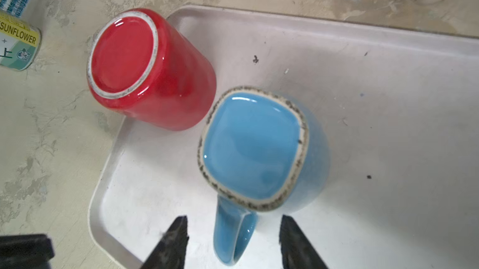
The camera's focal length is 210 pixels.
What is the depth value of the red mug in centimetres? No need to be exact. Roughly 17 centimetres
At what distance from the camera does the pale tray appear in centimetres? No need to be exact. Roughly 17 centimetres
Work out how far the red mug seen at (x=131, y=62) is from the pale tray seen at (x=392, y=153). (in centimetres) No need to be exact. Roughly 22 centimetres
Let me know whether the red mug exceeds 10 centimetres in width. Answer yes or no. No
